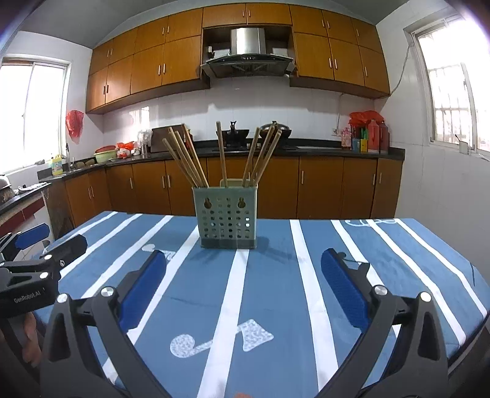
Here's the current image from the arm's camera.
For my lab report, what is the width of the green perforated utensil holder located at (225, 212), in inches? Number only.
5.0
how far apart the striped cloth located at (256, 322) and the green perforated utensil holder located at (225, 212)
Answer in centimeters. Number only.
22.6
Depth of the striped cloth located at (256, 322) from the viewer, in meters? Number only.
0.223
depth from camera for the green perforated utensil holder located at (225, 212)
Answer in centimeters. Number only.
38.6
